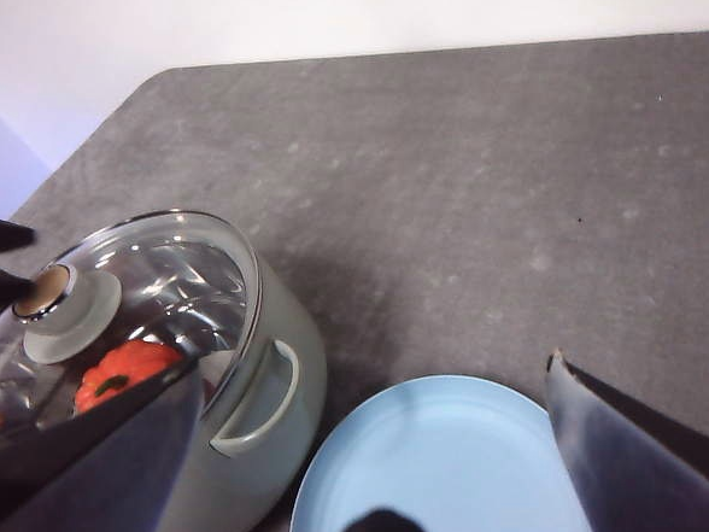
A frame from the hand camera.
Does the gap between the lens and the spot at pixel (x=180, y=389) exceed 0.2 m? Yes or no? no
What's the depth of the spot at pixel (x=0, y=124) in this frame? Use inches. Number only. 50.5
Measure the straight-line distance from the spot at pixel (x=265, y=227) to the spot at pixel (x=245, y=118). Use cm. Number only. 24.6
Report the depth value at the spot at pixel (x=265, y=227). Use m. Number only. 0.613
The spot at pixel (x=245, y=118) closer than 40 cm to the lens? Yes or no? no
